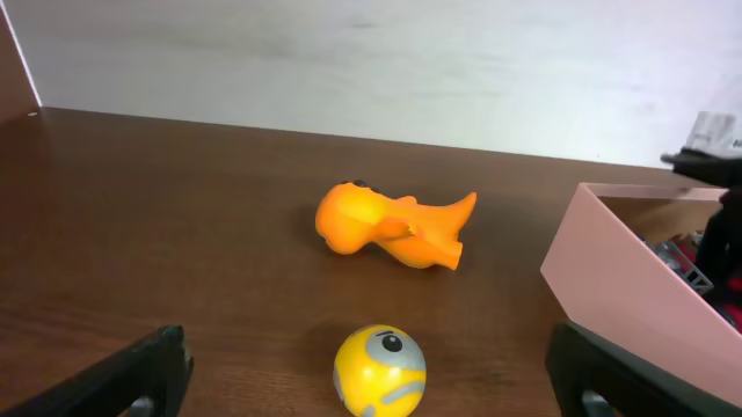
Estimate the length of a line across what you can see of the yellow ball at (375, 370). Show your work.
Physical size ≈ 5.4 cm
Endpoints: (334, 370), (426, 370)
Size in pixels = 426 − 334 = 92 px
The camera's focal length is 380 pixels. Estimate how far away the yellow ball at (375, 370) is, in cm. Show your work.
Distance = focal length × physical size ÷ size in pixels = 380 × 5.4 ÷ 92 = 22.3 cm
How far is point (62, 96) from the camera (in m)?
0.603
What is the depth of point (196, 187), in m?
0.450
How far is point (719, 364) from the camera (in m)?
0.203
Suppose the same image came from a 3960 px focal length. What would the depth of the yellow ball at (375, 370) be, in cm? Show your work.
Distance = focal length × physical size ÷ size in pixels = 3960 × 5.4 ÷ 92 = 232.4 cm
